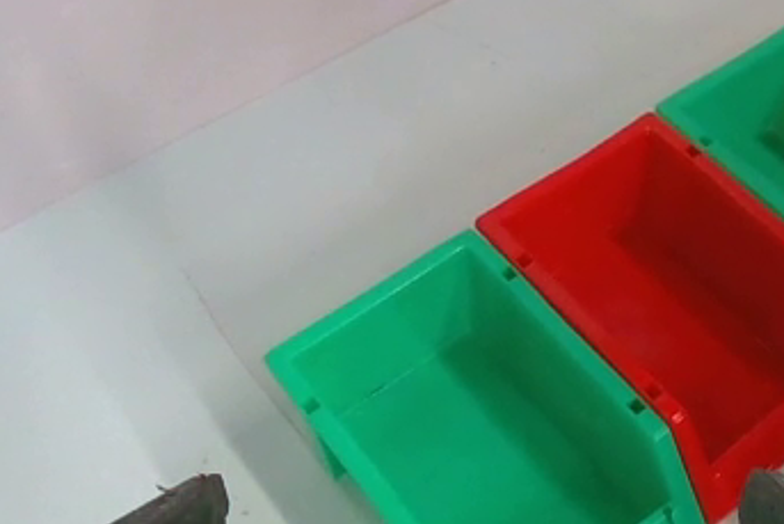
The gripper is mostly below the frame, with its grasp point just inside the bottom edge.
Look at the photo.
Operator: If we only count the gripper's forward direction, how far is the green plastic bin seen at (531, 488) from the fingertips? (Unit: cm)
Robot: About 17.6 cm, forward only.
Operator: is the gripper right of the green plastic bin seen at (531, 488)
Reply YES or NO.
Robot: NO
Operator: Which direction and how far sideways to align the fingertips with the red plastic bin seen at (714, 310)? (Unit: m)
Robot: 0.127 m to the right.
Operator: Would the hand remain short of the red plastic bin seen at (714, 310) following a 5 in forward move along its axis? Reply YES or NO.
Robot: YES
